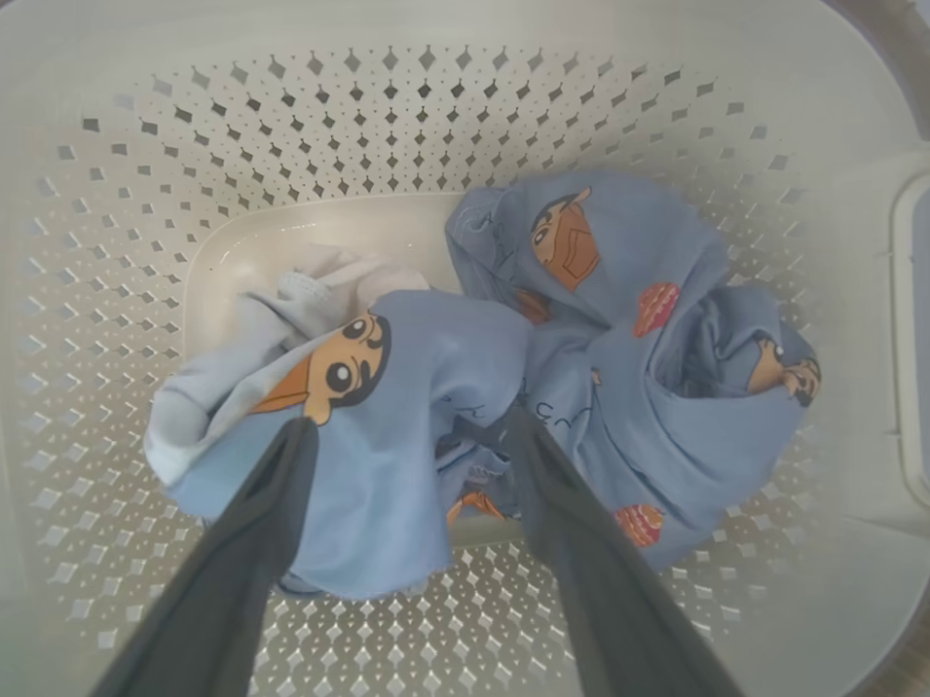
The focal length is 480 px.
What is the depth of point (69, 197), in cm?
14.3
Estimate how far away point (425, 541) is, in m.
0.136
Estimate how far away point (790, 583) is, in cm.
15.0
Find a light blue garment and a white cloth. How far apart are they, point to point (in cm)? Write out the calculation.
Light blue garment: pixel (649, 347), depth ≈ 13.2 cm
White cloth: pixel (225, 381), depth ≈ 14.1 cm
Gap across the image ≈ 12.1 cm
Depth gap = 14.1 − 13.2 = 0.9 cm
Straight-line distance = √(gap across the image² + depth gap²) = √(12.1² + 0.9²) = 12.1 cm
